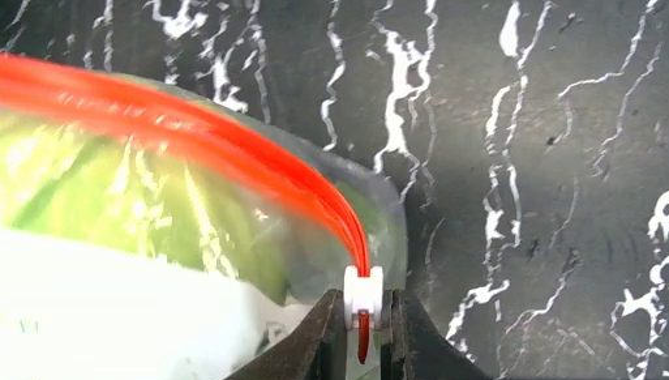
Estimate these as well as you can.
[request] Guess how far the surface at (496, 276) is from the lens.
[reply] 30.0 cm.
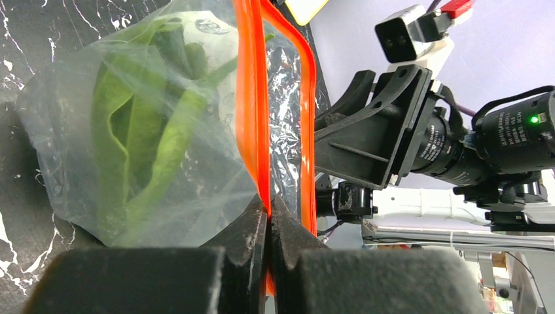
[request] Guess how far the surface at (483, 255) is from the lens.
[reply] 75.3 cm.
